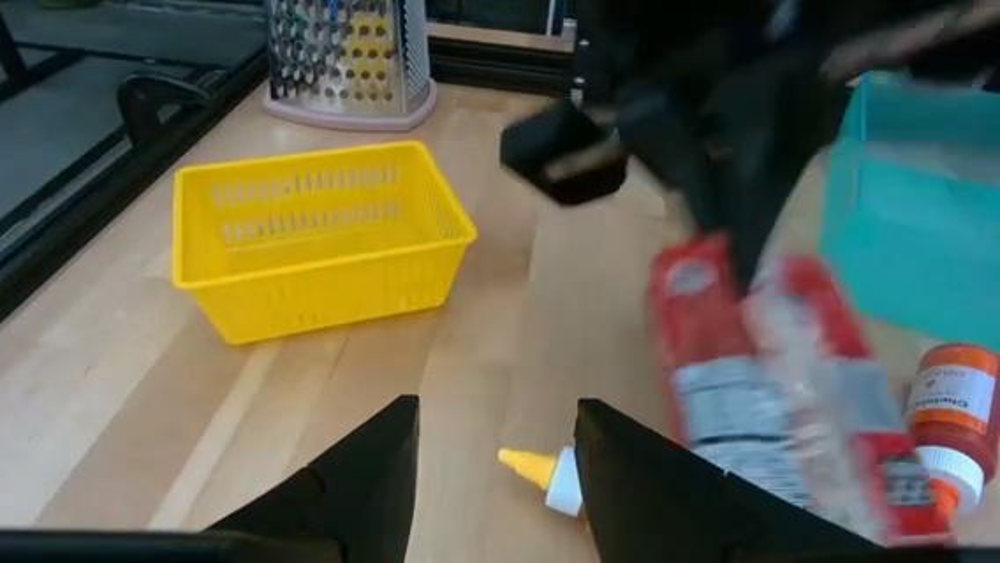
- Would a move to the left bring the gripper in line with the yellow basket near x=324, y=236?
- Yep.
- Determine whether the small sauce bottle near x=951, y=403 is within 200 mm of the end-effector fingertips.
- Nope.
- Project the fingertip-to-yellow basket vector onto the approach axis: how long is it? Report lengths in mm.
- 281 mm.
